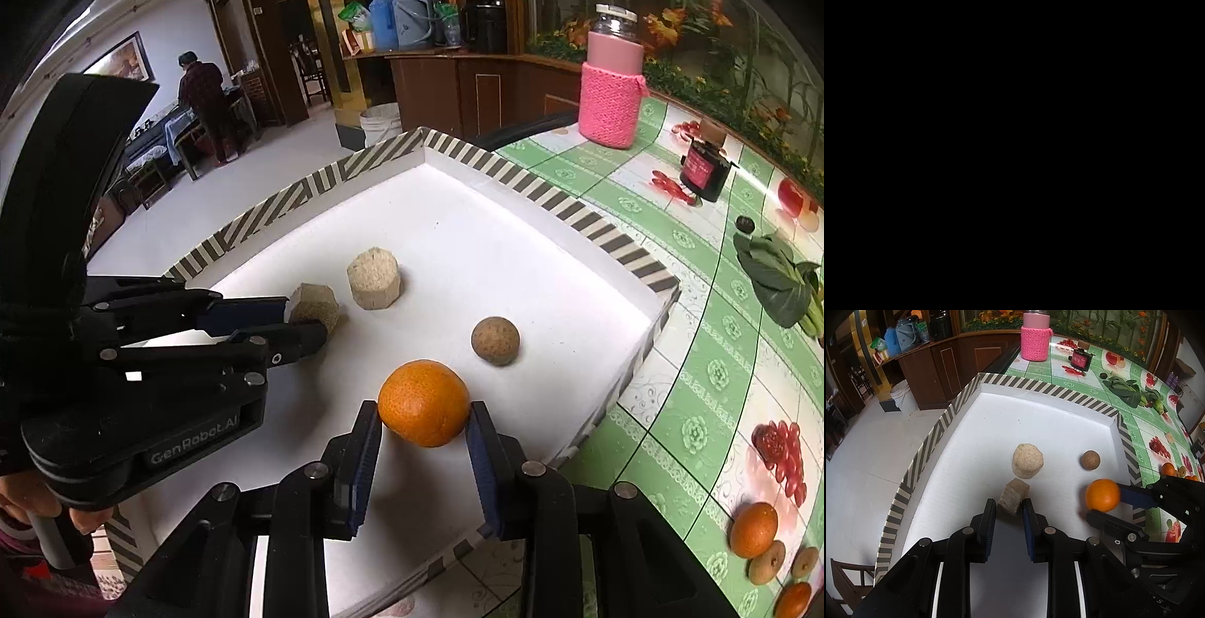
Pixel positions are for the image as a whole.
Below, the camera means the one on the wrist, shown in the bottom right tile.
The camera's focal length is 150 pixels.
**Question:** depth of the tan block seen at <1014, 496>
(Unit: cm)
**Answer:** Roughly 10.8 cm.

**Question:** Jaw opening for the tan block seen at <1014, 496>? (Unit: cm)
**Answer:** I'd estimate 1.7 cm.

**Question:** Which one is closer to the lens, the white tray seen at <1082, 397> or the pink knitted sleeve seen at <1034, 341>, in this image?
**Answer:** Closer: the white tray

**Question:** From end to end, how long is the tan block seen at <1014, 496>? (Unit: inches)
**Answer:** 1.1 in end to end.

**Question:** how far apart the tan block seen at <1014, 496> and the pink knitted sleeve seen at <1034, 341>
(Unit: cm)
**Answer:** Estimated: 37.4 cm.

